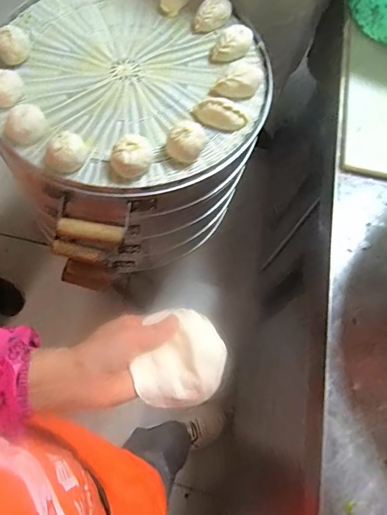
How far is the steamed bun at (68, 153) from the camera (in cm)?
69.3
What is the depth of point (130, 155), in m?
0.66
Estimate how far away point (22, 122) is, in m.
0.69
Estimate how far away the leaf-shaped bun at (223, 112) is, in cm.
72.8
